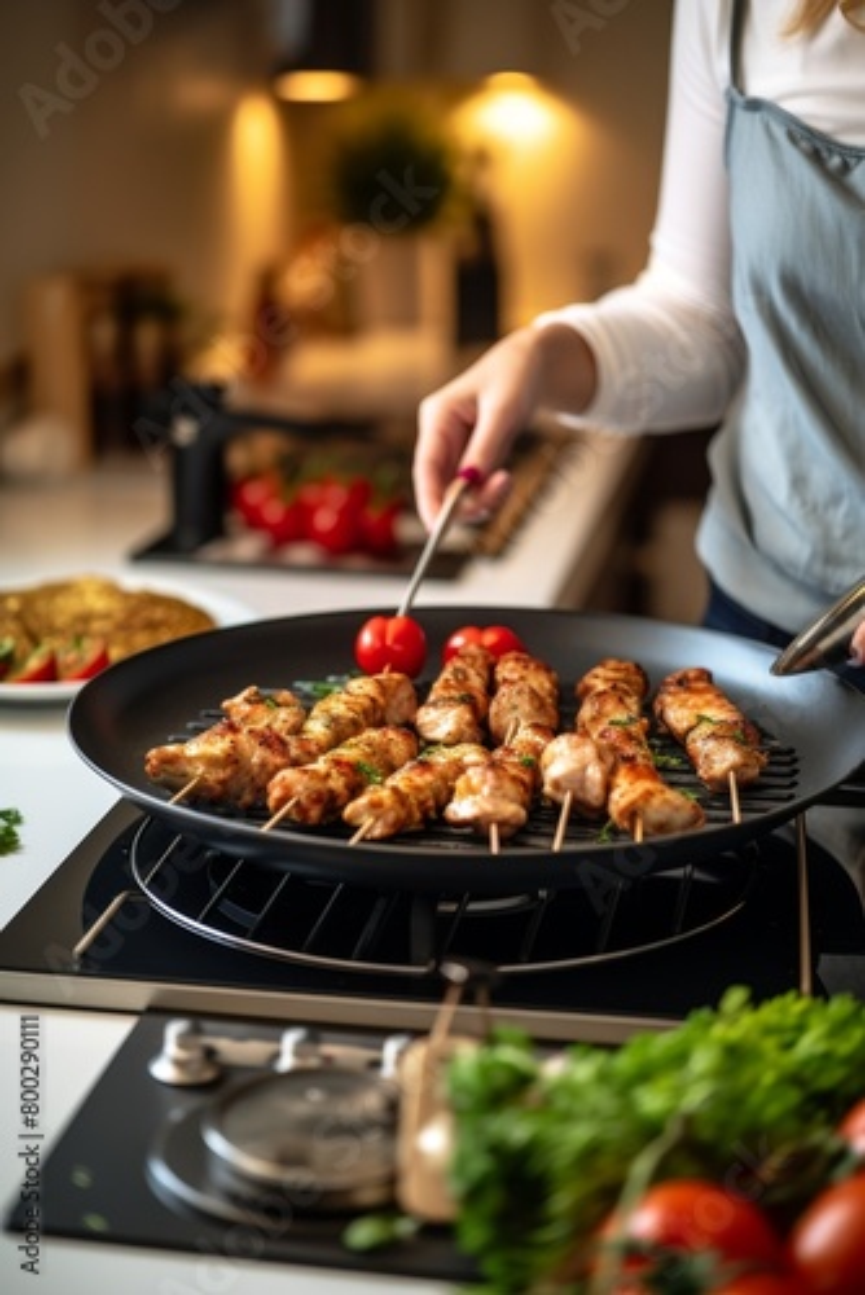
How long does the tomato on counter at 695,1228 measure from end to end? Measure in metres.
I'd guess 0.06 m.

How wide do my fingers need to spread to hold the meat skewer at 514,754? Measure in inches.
Just about 1 in.

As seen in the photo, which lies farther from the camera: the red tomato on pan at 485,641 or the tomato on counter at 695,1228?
My answer is the red tomato on pan.

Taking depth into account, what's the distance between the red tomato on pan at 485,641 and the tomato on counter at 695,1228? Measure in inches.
Close to 23 in.

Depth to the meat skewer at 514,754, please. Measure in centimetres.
That's 143 cm.

